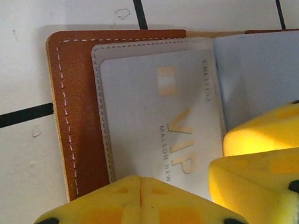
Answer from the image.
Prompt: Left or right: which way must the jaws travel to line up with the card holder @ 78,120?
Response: Easy: left.

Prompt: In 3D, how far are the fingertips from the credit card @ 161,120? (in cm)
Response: The credit card @ 161,120 is 2.7 centimeters away.

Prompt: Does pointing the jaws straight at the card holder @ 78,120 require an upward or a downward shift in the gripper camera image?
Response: I'd say up.

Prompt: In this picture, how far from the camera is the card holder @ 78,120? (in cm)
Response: Roughly 8.9 centimeters from the viewpoint.

